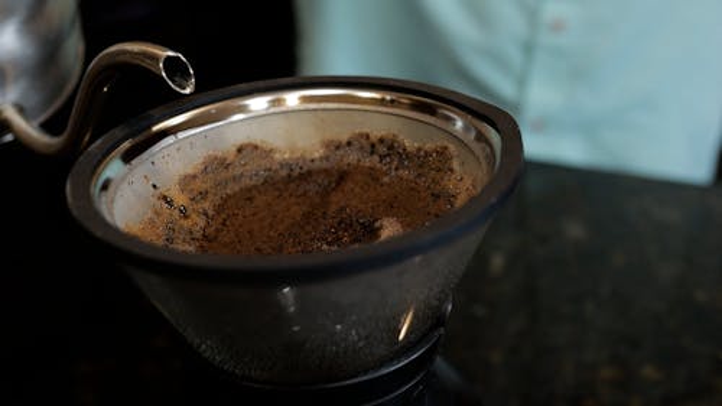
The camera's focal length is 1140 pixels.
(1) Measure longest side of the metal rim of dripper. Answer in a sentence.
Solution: Measured along its longest side, the metal rim of dripper is about 118 mm.
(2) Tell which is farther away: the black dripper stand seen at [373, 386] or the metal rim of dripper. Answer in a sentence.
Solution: Measured from the camera, the farther of the black dripper stand seen at [373, 386] and the metal rim of dripper is the black dripper stand.
